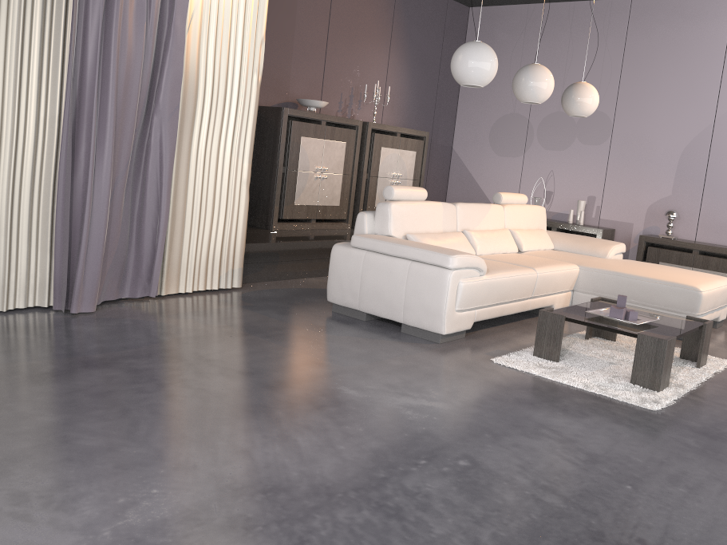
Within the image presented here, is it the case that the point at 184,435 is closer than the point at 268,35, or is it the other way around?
the point at 184,435

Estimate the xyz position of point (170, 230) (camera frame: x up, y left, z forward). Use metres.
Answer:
(0.27, 1.22, 4.45)

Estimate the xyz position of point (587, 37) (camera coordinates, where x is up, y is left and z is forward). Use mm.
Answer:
(2600, -2478, 7695)

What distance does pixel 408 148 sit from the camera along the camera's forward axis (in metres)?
7.50

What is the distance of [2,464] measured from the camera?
7.04ft

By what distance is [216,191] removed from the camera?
4.71 meters

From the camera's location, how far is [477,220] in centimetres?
543

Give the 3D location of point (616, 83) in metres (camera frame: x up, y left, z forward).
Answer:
(2.04, -2.72, 7.53)

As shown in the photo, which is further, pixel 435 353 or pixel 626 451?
pixel 435 353

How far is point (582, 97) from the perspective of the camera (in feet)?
18.9

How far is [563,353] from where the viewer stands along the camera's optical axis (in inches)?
165

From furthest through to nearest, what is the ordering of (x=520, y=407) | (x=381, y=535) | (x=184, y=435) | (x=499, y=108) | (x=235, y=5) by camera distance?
1. (x=499, y=108)
2. (x=235, y=5)
3. (x=520, y=407)
4. (x=184, y=435)
5. (x=381, y=535)

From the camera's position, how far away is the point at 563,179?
798 cm

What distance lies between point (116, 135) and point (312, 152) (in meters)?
2.68

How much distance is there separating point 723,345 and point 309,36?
442cm

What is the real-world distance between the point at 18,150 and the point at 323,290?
238 cm

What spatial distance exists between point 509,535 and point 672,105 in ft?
20.7

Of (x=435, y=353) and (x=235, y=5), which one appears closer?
(x=435, y=353)

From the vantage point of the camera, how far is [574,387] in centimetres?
359

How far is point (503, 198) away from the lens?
5929 millimetres

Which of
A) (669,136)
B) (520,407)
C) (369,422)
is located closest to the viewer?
(369,422)

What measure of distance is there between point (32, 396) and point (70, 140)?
5.12ft

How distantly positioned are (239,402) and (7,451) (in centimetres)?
88
